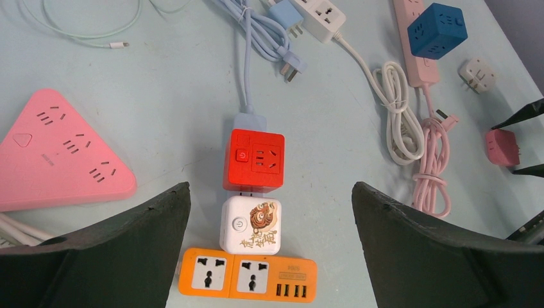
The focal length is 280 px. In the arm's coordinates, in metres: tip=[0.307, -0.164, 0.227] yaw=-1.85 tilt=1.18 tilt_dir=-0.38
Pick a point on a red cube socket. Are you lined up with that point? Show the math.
Red cube socket: pixel (255, 147)
Going straight down, the gripper lands at: (238, 211)
Gap right in the image ≈ 0.015 m
Gap up in the image ≈ 0.067 m
Image right, in the arm's axes = (cos(yaw), sin(yaw)) = (cos(-1.85), sin(-1.85)) = (-0.276, -0.961)
Image up, in the arm's axes = (-sin(yaw), cos(yaw)) = (0.961, -0.276)
Move = gap right · image right + gap up · image up = 0.015 · (-0.276, -0.961) + 0.067 · (0.961, -0.276) = (0.060, -0.033) m
New position = tip + move = (0.307, -0.164) + (0.060, -0.033) = (0.367, -0.197) m
Length of the move = √(0.060² + (-0.033)²) = 0.068 m
Lined up (within 0.02 m)? 0.068 ≥ 0.02, so no
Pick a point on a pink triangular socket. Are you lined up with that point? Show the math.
Pink triangular socket: pixel (63, 169)
Going straight down, the gripper lands at: (238, 211)
Gap right in the image ≈ -0.180 m
Gap up in the image ≈ 0.042 m
Image right, in the arm's axes = (cos(yaw), sin(yaw)) = (cos(-1.85), sin(-1.85)) = (-0.276, -0.961)
Image up, in the arm's axes = (-sin(yaw), cos(yaw)) = (0.961, -0.276)
Move = gap right · image right + gap up · image up = -0.180 · (-0.276, -0.961) + 0.042 · (0.961, -0.276) = (0.090, 0.161) m
New position = tip + move = (0.307, -0.164) + (0.090, 0.161) = (0.397, -0.003) m
Length of the move = √(0.090² + 0.161²) = 0.184 m
Lined up (within 0.02 m)? 0.184 ≥ 0.02, so no
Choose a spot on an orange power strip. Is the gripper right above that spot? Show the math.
Orange power strip: pixel (272, 278)
Going straight down, the gripper lands at: (238, 211)
Gap right in the image ≈ 0.050 m
Gap up in the image ≈ -0.071 m
Image right, in the arm's axes = (cos(yaw), sin(yaw)) = (cos(-1.85), sin(-1.85)) = (-0.276, -0.961)
Image up, in the arm's axes = (-sin(yaw), cos(yaw)) = (0.961, -0.276)
Move = gap right · image right + gap up · image up = 0.050 · (-0.276, -0.961) + (-0.071) · (0.961, -0.276) = (-0.082, -0.028) m
New position = tip + move = (0.307, -0.164) + (-0.082, -0.028) = (0.225, -0.192) m
Length of the move = √((-0.082)² + (-0.028)²) = 0.087 m
Lined up (within 0.02 m)? 0.087 ≥ 0.02, so no
